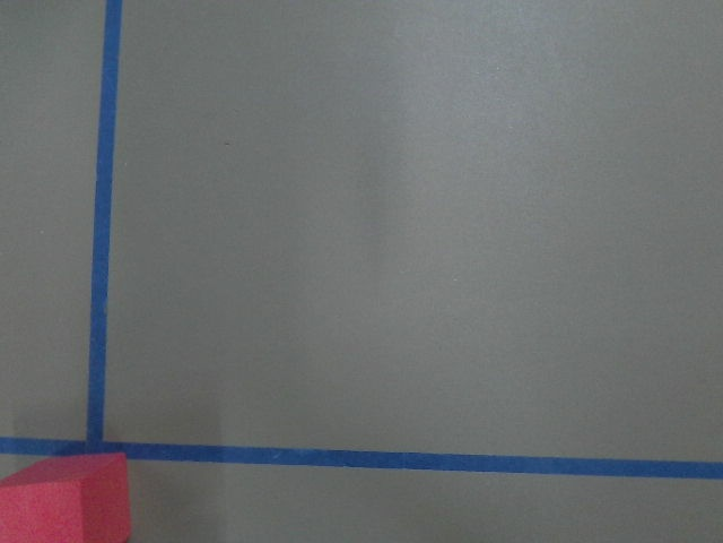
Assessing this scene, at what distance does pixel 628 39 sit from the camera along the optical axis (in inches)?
12.55

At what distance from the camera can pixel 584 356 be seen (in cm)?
31.0

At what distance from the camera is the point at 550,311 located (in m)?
0.312

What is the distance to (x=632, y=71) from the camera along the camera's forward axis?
31.8 cm

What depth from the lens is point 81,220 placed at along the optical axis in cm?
31.8

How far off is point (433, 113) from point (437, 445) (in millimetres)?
200

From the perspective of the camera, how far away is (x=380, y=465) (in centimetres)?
30.9

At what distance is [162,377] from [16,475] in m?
0.087

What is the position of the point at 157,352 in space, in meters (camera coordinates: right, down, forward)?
(-0.123, 0.050, 0.314)

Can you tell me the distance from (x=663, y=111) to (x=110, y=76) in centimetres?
34.1

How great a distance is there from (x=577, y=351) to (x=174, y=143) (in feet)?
0.901

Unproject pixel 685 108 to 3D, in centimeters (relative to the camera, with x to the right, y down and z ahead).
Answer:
(19.7, -9.8, 31.6)

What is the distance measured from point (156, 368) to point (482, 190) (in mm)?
224

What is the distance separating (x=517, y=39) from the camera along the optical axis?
320 millimetres

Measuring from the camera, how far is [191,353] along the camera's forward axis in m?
0.314

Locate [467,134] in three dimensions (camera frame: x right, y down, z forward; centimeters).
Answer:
(6.4, -8.3, 31.8)

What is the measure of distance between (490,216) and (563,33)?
0.122m

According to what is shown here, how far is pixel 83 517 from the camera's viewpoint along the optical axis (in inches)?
10.30
